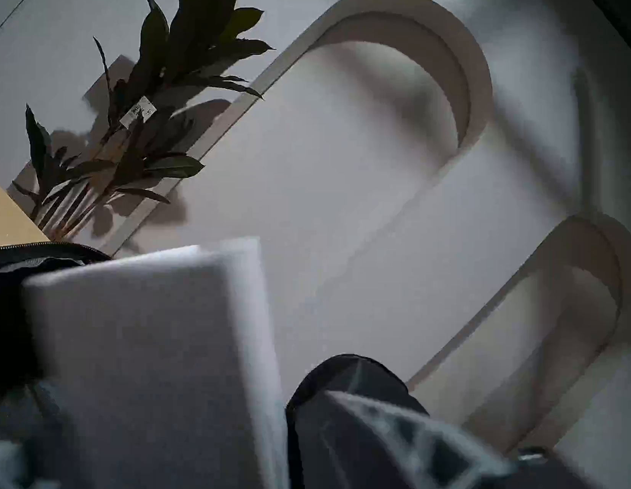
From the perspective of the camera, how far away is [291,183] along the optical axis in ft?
5.495

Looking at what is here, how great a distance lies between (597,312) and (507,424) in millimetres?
732

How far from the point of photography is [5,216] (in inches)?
15.35

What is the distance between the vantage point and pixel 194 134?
1.421m

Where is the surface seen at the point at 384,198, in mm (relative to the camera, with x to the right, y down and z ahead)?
(310, -208, 1720)

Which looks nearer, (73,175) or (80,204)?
(73,175)

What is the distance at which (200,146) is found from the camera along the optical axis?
150.5 cm

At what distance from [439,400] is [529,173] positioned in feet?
3.529

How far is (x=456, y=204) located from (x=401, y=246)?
0.277m

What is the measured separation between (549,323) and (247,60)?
181.5 cm

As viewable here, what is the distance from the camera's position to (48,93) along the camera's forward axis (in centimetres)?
151.6

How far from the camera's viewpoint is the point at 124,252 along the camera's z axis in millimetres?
1576

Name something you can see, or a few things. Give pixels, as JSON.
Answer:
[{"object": "book", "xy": [164, 393]}]

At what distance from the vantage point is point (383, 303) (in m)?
1.524

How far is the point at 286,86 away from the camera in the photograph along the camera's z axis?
168.1cm

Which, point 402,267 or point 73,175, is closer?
point 73,175

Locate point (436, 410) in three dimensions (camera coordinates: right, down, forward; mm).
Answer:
(597, 774, 1740)

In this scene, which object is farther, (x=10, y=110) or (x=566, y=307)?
(x=566, y=307)
